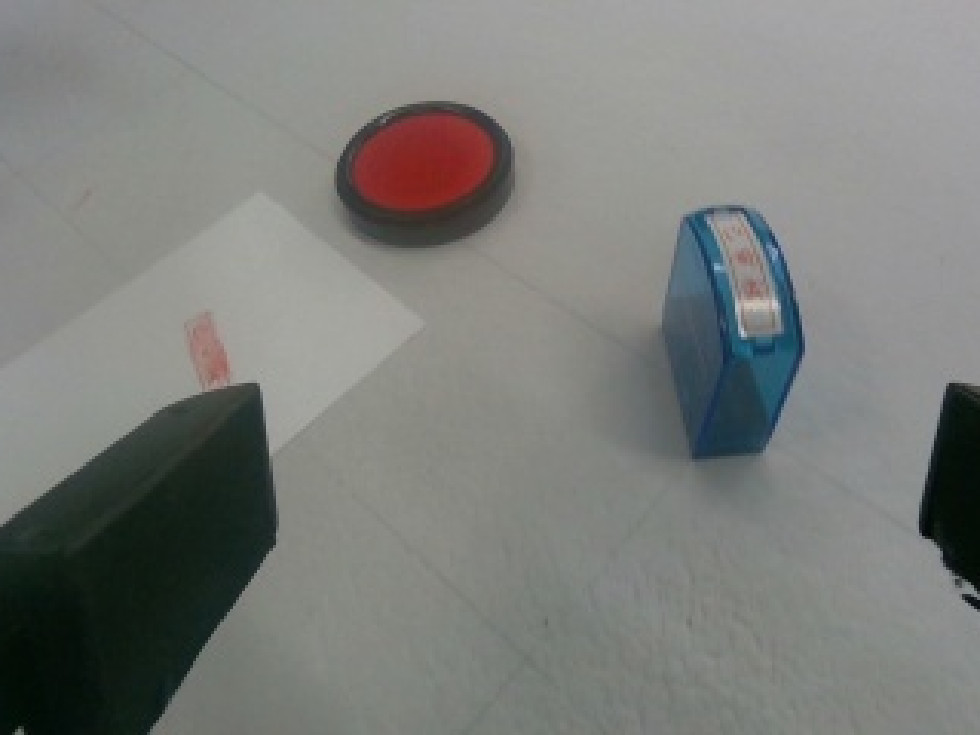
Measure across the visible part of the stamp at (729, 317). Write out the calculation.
Actual span ≈ 6.9 cm
Opposite edges: (703, 209), (761, 450)
Span in pixels = √((761 − 703)² + (450 − 209)²) = 248 px
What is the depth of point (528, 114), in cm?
28.5
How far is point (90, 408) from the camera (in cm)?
22.4
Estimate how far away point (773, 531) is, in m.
0.18
